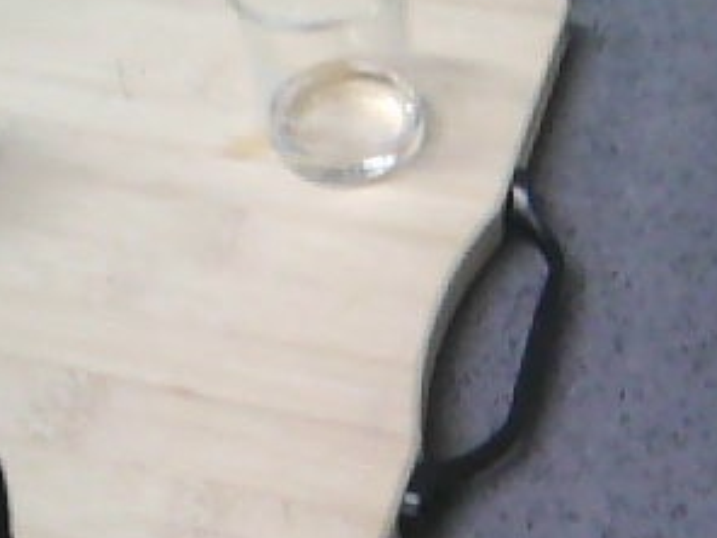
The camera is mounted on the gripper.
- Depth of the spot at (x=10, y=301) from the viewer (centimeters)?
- 31.4cm
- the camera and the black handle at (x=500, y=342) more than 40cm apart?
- No
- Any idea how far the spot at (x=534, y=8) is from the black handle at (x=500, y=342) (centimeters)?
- 11.9cm
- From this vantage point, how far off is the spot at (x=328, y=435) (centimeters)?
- 27.6cm
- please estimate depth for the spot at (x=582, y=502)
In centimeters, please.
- 27.7cm
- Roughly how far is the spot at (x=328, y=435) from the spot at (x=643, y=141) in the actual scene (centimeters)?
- 14.1cm
